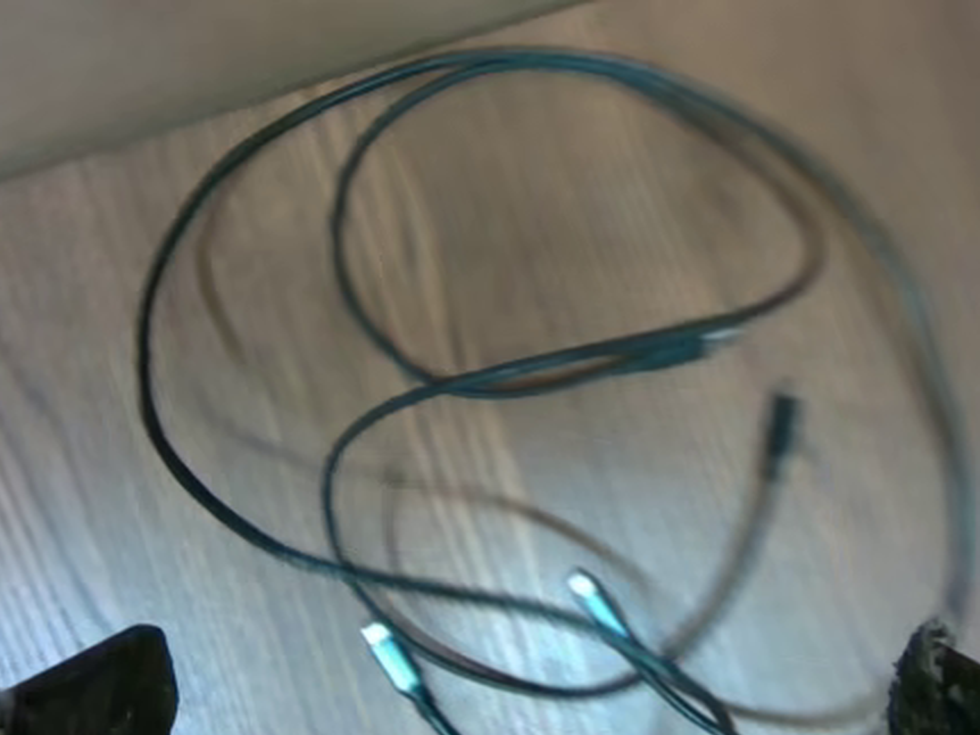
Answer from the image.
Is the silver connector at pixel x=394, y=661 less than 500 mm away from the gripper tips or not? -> yes
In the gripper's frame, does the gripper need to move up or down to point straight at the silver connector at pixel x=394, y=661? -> down
